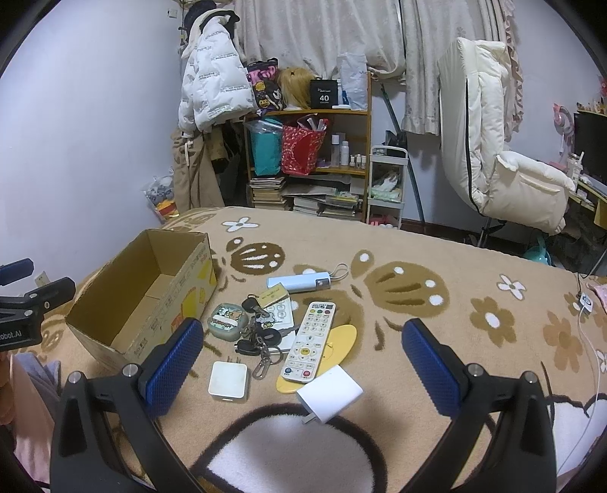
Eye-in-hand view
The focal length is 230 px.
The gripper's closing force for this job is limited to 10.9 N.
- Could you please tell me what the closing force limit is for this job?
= 10.9 N
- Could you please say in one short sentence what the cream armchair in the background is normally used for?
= It is normally used for sitting on.
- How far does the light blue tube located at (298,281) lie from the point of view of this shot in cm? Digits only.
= 38.8
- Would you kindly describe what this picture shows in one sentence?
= A gripper with dark blue pads reaches over a beige patterned blanket holding an open cardboard box and a pile of small items, with a cream chair, shelves and hanging clothes in the background.
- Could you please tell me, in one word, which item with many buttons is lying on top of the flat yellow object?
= Remote
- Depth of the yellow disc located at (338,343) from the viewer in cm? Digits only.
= 30.4
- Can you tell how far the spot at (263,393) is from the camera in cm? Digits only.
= 24.6
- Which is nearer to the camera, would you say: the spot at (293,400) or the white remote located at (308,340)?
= spot at (293,400)
